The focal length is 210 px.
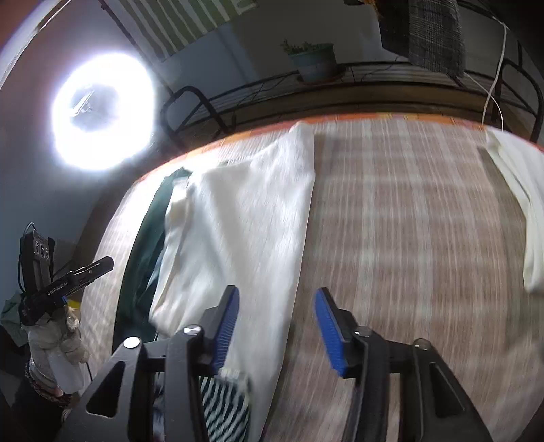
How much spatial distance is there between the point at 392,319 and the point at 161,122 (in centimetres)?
91.2

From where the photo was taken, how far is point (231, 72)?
972 mm

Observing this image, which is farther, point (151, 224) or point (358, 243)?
point (151, 224)

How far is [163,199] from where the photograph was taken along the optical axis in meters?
0.28

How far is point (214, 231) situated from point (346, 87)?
565 mm

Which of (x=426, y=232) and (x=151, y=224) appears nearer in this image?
(x=426, y=232)

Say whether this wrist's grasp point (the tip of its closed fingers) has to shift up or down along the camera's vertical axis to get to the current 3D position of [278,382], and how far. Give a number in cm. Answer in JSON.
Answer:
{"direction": "down", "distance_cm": 7.0}

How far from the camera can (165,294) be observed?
19.2 centimetres

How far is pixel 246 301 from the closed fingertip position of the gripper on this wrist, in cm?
3.8

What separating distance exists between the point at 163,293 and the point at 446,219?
273 millimetres

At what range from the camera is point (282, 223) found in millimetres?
178

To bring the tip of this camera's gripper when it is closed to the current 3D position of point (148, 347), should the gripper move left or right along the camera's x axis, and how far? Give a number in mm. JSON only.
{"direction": "left", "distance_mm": 51}

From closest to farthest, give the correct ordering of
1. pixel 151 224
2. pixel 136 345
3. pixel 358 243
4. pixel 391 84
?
pixel 136 345
pixel 358 243
pixel 151 224
pixel 391 84

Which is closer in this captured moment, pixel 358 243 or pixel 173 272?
pixel 358 243

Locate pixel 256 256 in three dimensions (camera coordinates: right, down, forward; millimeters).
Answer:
(-14, 18, 172)

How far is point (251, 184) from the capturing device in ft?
0.73

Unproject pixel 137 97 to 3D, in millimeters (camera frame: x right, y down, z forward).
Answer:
(-285, -290, 300)

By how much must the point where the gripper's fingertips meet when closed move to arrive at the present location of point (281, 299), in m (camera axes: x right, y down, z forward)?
(0.004, 0.009, 0.016)

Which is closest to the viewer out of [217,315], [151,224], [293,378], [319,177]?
[217,315]

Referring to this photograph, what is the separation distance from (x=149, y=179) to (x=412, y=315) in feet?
1.75

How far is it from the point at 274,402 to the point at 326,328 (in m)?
0.09

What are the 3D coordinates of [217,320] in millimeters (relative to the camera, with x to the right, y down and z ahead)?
(-24, 37, 83)

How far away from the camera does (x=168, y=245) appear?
224 millimetres

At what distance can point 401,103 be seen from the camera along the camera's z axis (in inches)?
24.44

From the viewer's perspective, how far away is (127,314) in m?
0.20

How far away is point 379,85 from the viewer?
42.5 cm

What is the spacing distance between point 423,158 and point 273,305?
0.634ft
